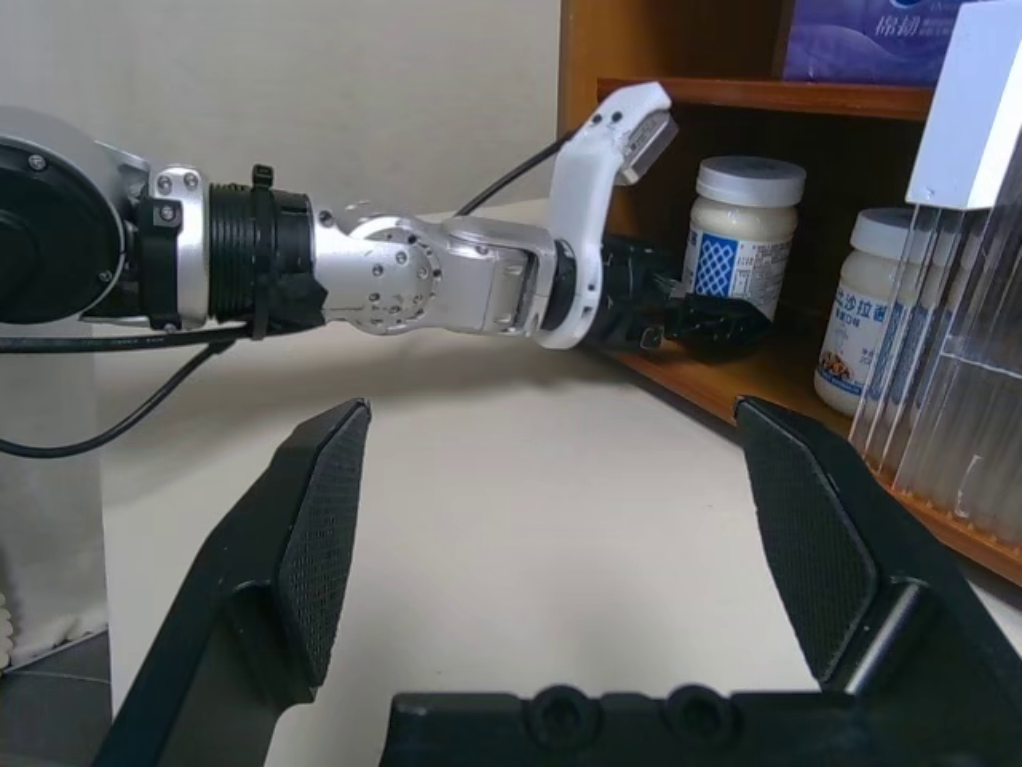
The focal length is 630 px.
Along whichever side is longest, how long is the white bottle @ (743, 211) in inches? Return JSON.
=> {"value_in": 3.0}
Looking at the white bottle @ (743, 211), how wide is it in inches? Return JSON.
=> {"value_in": 2.0}
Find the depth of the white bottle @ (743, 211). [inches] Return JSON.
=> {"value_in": 12.3}
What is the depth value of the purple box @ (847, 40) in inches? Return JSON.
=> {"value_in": 9.4}
